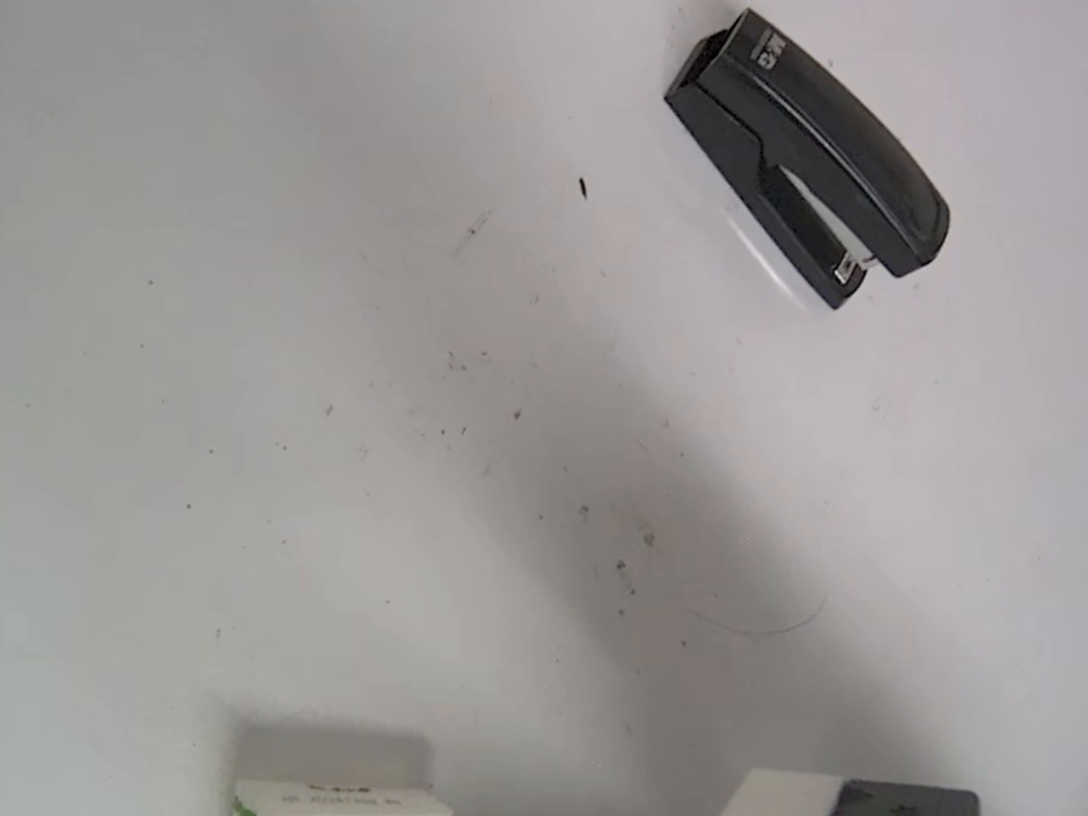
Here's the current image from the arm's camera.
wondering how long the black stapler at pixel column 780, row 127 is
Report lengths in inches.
4.0 inches

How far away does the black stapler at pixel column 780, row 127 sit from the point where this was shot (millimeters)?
317 millimeters

